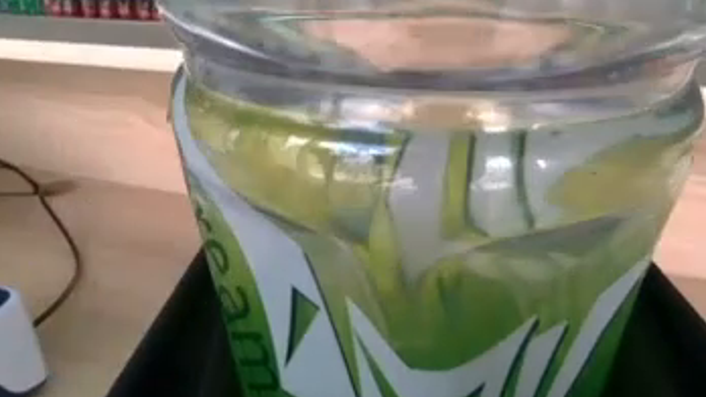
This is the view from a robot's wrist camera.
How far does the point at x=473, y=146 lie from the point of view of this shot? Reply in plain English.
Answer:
2.8 inches.
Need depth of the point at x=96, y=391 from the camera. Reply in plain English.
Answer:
The point at x=96, y=391 sits about 16.1 inches away.
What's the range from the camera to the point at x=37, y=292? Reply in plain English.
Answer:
20.7 inches or so.
